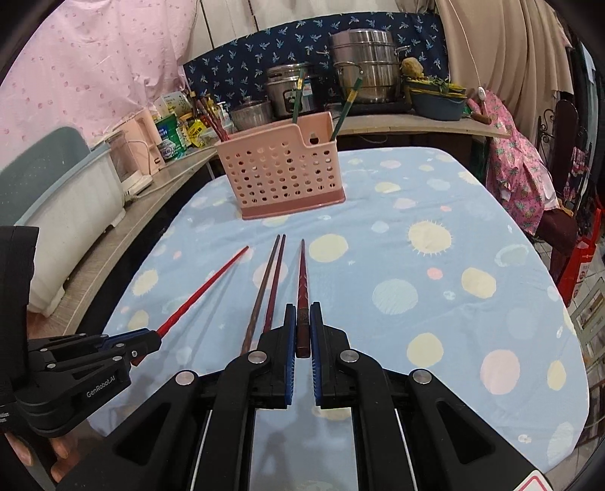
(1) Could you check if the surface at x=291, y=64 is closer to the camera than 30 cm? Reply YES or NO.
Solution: NO.
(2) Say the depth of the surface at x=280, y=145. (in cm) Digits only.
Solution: 31.5
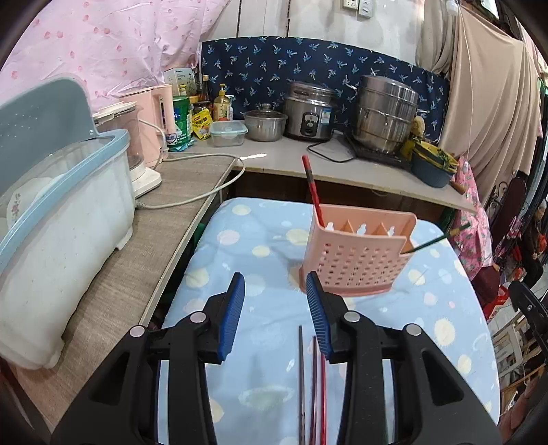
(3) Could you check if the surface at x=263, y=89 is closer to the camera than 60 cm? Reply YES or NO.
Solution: NO.
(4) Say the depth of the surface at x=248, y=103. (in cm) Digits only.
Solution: 107.5
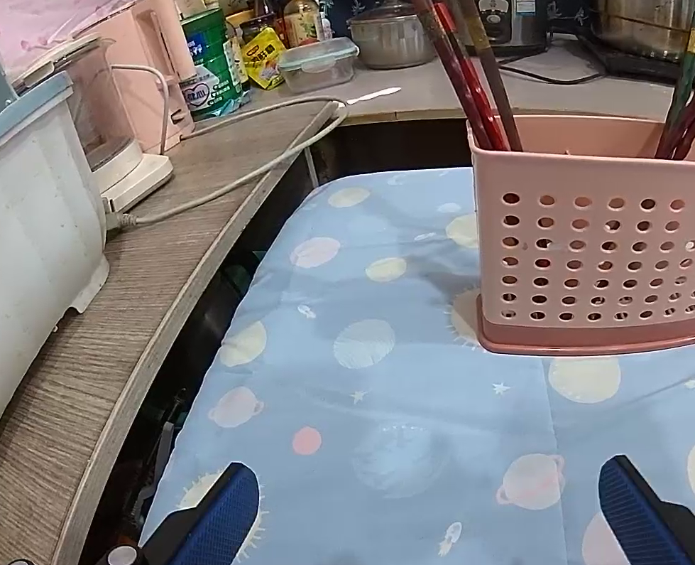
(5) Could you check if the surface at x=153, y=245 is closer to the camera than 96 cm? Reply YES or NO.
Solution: YES.
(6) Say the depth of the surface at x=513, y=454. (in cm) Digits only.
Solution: 22.5
